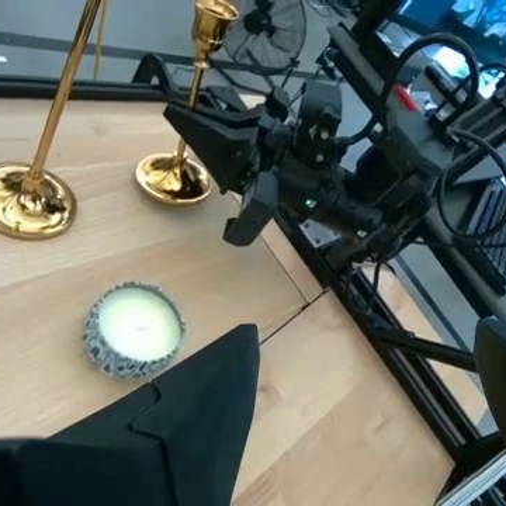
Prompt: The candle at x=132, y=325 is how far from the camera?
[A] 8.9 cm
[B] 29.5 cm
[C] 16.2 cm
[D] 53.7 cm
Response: [B] 29.5 cm

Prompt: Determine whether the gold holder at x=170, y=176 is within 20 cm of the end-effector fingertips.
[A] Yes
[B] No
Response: [B] No

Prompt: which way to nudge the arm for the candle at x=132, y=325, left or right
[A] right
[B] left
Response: [B] left

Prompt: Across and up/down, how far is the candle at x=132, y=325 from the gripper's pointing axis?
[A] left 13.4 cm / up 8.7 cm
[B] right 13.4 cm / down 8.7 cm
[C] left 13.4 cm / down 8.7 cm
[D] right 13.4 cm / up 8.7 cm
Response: [C] left 13.4 cm / down 8.7 cm

